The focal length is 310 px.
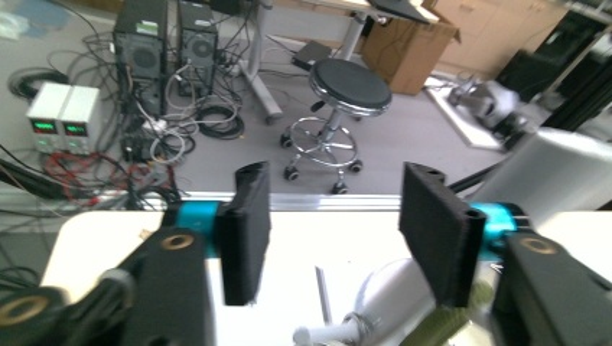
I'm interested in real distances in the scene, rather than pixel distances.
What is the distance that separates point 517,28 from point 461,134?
153.6 cm

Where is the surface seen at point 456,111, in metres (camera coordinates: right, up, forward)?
(1.121, 0.458, 2.327)

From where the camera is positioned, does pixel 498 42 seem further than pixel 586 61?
No

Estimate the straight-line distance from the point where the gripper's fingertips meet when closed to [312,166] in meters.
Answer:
1.340

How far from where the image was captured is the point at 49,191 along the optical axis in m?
0.939

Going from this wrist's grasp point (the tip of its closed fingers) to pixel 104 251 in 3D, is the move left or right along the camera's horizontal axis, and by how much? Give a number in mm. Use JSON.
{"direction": "left", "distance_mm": 202}

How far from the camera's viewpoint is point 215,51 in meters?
1.415

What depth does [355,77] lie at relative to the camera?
1.196m

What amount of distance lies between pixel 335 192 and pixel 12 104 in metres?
1.328

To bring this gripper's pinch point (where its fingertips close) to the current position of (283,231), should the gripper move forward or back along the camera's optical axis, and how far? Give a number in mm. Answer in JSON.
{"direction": "forward", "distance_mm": 262}

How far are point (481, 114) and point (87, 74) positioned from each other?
238.0cm

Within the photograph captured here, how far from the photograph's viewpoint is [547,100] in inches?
125.87

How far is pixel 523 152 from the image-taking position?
0.281 ft

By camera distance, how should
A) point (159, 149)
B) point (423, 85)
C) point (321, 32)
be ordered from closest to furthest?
point (159, 149) → point (321, 32) → point (423, 85)

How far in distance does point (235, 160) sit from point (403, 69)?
4.759ft

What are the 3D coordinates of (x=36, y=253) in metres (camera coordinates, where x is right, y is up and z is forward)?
(-0.729, -0.217, 0.840)

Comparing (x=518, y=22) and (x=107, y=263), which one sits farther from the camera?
(x=518, y=22)

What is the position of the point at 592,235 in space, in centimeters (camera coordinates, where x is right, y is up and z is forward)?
(50.8, -11.1, 55.3)

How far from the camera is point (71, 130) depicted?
1046 millimetres

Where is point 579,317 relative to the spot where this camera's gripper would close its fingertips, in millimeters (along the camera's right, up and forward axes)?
(32, -15, -66)

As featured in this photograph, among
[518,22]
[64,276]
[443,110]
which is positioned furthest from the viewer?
[518,22]

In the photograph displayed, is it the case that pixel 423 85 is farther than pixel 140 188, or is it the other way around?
pixel 423 85

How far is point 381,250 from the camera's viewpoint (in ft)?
1.301

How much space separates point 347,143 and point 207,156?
67.5 centimetres

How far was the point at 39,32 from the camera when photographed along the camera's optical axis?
1572mm

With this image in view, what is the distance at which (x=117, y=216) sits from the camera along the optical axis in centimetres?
32.5

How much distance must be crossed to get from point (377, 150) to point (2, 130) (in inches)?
62.76
